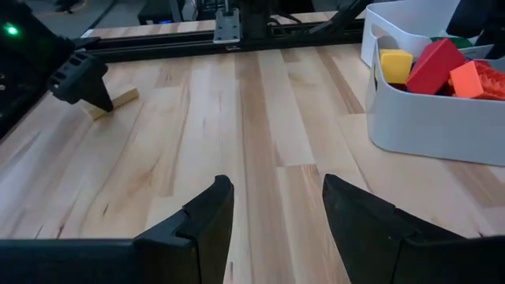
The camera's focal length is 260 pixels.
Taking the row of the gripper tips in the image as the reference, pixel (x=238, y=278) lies below it.
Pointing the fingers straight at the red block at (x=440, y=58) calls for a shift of 6.6 inches to the right and 2.0 inches up.
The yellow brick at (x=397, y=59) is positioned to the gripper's right.
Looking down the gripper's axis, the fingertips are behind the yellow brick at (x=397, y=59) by 7.9 inches.
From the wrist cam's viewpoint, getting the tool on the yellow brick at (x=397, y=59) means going up.
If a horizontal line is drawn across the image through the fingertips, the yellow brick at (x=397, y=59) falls above it.
